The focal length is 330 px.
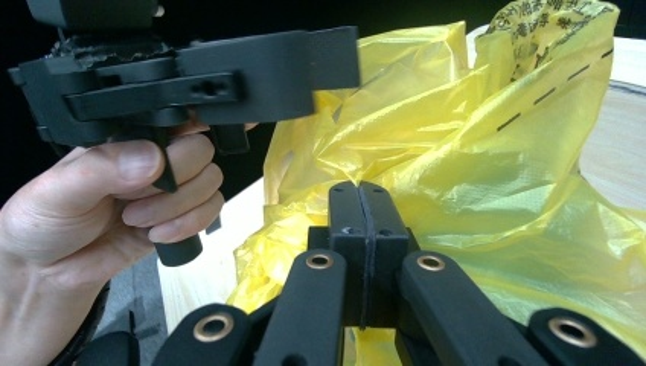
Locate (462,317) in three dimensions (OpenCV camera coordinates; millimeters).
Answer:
(24, 23, 55)

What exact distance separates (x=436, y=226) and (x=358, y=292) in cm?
6.8

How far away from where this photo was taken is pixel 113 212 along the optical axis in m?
0.170

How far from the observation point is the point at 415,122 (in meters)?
0.166

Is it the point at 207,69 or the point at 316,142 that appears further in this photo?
the point at 316,142

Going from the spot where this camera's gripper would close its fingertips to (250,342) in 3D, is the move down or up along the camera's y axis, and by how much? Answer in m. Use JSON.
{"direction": "down", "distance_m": 0.021}

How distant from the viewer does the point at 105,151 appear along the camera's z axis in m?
0.137

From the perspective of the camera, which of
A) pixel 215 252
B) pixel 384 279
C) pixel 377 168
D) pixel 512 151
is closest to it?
pixel 384 279

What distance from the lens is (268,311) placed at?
0.215 ft

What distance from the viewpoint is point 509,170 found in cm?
12.9

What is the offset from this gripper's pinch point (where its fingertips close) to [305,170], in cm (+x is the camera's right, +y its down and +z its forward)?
(-1.8, -1.3, 6.1)

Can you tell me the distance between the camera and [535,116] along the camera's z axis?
129 millimetres

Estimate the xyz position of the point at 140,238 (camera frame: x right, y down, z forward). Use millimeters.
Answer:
(-99, 31, 180)

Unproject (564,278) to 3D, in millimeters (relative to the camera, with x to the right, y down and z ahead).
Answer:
(95, 38, 129)

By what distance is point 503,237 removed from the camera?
131mm

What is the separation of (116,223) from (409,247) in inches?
6.35

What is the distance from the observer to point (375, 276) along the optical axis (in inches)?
3.14

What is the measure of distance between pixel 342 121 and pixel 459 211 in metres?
0.077

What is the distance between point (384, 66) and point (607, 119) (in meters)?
0.275

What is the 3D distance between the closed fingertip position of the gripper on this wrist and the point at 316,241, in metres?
0.026

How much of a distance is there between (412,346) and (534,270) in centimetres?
8.6

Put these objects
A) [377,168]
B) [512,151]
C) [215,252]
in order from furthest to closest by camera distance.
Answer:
[215,252] → [377,168] → [512,151]

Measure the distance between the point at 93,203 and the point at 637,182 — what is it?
374 millimetres

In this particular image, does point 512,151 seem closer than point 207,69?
No

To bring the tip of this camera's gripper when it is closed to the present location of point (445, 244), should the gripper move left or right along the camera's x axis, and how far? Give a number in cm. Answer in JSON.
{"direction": "right", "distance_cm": 4.1}

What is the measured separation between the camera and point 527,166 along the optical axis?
129mm
